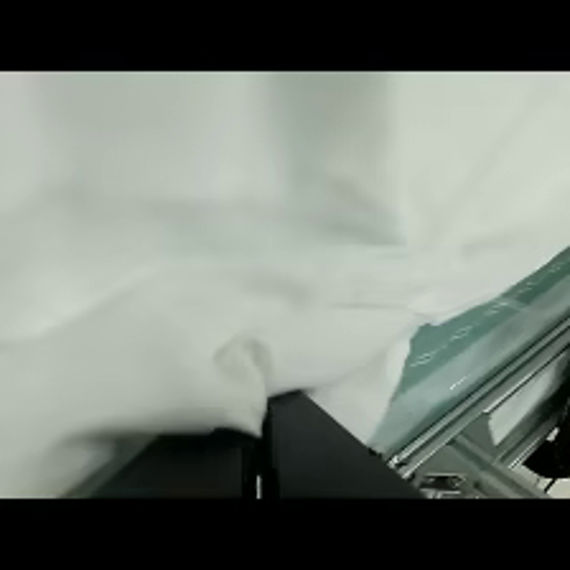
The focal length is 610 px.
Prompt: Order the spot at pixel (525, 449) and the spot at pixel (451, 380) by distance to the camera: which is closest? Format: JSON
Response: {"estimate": "spot at pixel (451, 380)"}

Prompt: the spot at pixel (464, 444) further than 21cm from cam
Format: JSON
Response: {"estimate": true}

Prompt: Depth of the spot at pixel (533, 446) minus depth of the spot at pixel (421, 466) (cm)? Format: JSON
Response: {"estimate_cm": 17.4}

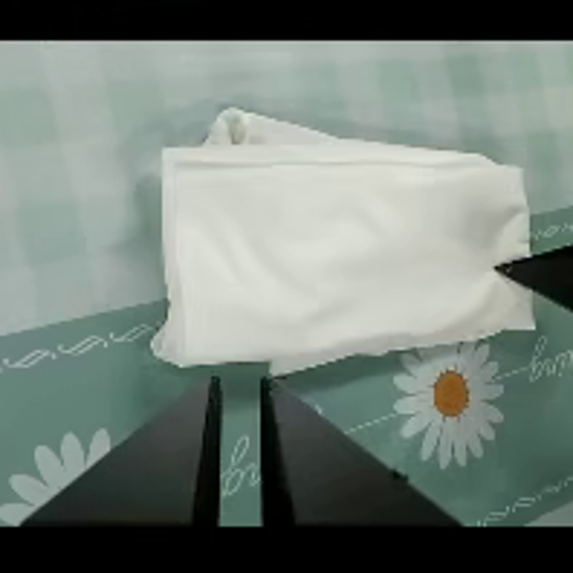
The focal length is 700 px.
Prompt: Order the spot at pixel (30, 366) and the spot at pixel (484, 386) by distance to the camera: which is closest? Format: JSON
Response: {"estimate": "spot at pixel (30, 366)"}

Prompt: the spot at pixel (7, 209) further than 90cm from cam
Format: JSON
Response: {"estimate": false}

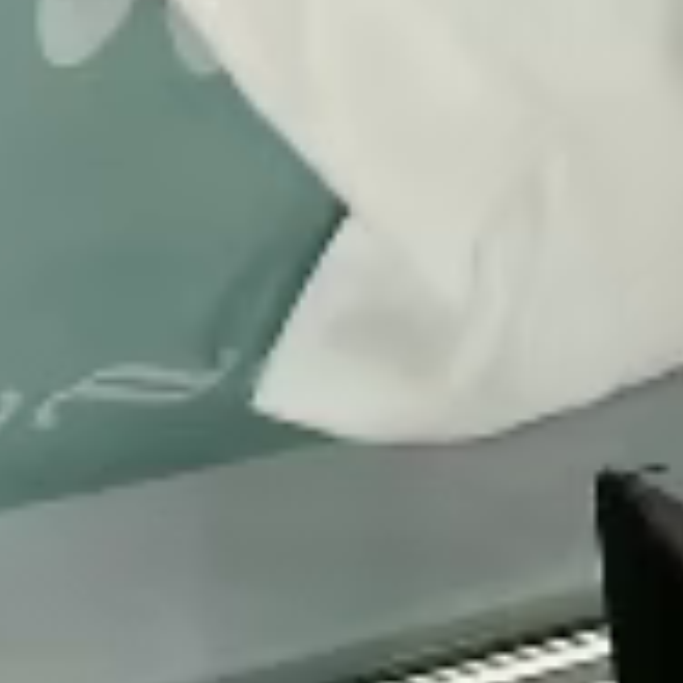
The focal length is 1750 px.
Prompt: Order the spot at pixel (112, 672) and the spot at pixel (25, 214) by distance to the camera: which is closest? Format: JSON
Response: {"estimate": "spot at pixel (25, 214)"}

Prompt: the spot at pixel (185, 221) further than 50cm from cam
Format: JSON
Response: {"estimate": false}

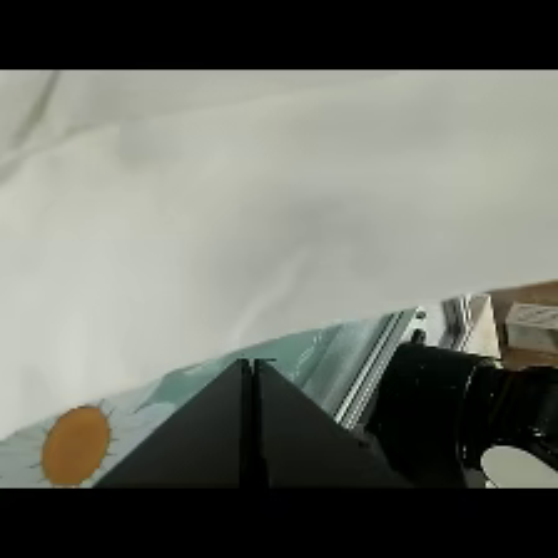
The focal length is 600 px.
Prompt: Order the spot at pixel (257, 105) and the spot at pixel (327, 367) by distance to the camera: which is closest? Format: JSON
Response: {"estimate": "spot at pixel (257, 105)"}

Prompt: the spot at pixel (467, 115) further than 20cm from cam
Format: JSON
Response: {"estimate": true}

